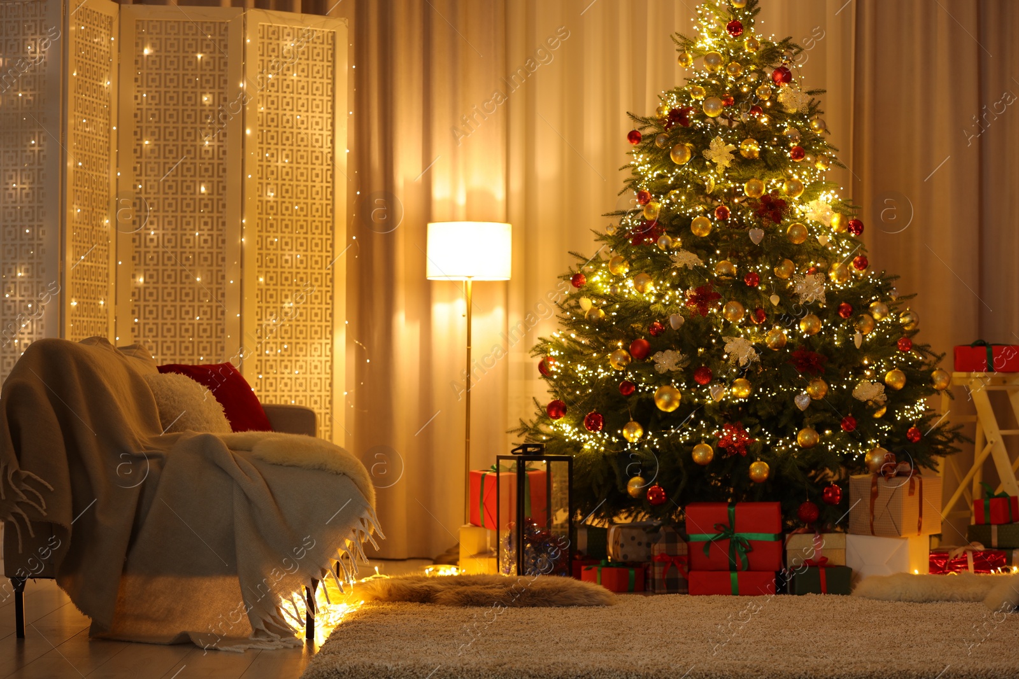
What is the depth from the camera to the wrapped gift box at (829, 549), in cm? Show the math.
Edge pixels: (785, 550), (846, 548)
True size across the view ≈ 21.9 cm
Size in pixels = sqrt((846 - 785)^2 + (550 - 548)^2) = 61 px
Focal length ≈ 970 px
Depth = focal length * true size / size in pixels = 970 * 21.9 / 61 = 348.2 cm
